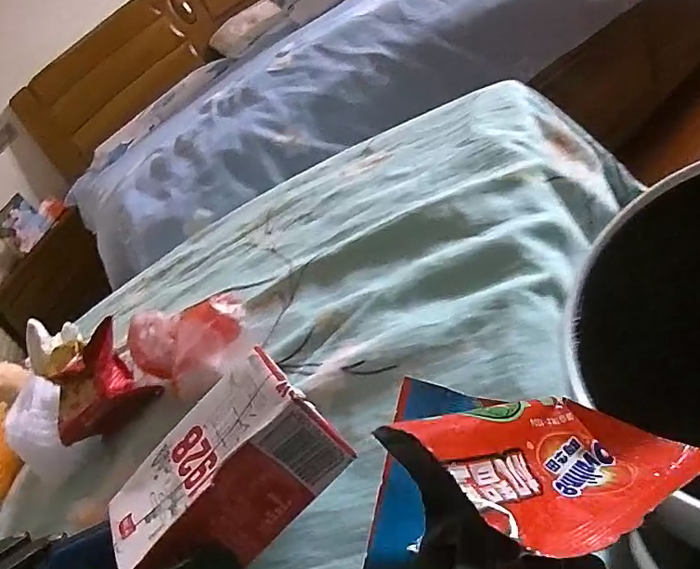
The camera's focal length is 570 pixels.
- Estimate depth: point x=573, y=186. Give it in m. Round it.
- 0.29 metres
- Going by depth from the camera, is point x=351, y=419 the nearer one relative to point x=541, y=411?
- Nope
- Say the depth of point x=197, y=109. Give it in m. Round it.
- 0.80 metres
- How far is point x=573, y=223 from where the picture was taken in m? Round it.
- 0.27 metres
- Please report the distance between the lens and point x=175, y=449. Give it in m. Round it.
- 0.19 metres
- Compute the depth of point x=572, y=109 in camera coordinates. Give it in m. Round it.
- 0.92 metres
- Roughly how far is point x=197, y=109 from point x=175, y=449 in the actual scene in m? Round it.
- 0.71 metres
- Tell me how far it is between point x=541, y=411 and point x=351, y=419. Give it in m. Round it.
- 0.11 metres
